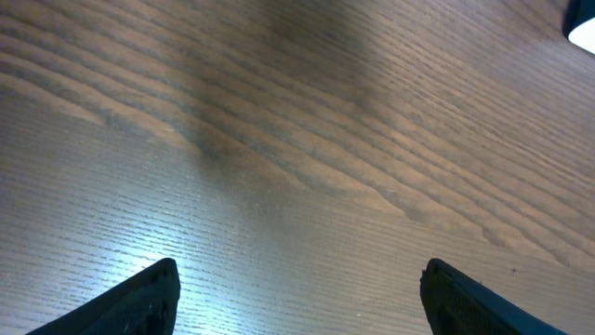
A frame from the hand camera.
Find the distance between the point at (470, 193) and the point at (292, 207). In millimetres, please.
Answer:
158
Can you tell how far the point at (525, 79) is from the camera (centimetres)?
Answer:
26.8
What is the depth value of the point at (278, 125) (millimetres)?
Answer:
210
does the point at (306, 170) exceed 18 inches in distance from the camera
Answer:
No.
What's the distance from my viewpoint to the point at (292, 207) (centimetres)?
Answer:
21.6
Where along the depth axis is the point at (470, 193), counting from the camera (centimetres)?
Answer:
25.8
